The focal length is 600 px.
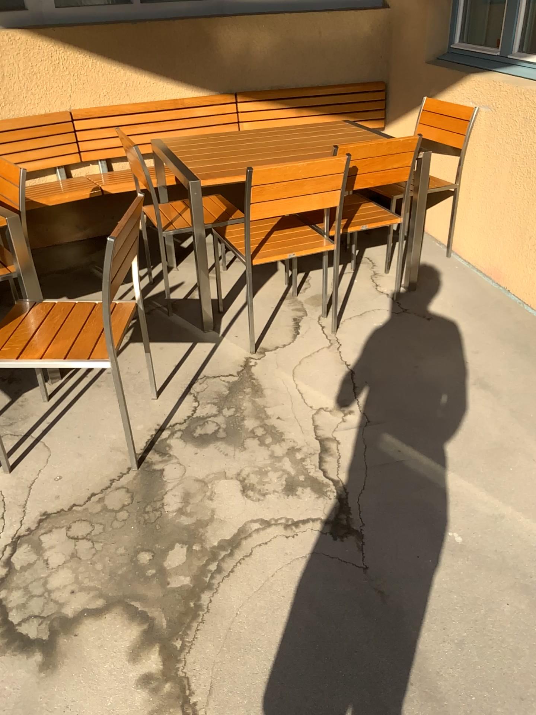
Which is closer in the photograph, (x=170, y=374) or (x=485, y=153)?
(x=170, y=374)

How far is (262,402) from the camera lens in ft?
8.02

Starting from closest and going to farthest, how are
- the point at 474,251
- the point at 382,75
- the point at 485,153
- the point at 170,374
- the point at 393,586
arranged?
the point at 393,586 < the point at 170,374 < the point at 485,153 < the point at 474,251 < the point at 382,75

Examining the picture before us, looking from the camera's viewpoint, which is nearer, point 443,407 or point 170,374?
point 443,407

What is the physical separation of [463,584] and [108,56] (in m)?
3.52

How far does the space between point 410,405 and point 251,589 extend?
1.05 m

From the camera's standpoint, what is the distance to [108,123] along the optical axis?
3.76 meters

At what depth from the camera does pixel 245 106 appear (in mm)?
4062

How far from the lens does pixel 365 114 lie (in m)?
4.25

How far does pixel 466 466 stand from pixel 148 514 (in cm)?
110

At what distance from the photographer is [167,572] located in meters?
1.74

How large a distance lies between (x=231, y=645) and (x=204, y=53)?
358 cm

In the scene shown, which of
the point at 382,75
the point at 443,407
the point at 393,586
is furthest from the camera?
the point at 382,75

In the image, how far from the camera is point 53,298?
3219mm

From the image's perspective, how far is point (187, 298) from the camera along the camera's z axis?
10.8 feet

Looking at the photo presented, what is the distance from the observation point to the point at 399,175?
2762 mm

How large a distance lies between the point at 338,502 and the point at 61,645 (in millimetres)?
904

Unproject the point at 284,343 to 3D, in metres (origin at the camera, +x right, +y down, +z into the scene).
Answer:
(0.07, -0.06, 2.84)

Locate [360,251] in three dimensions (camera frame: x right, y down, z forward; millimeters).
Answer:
(581, -664, 3814)

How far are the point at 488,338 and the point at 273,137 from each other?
1583mm

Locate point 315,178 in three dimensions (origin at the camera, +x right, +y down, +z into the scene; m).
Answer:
(0.19, -0.73, 2.46)

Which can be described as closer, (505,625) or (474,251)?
(505,625)

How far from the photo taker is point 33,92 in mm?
3531
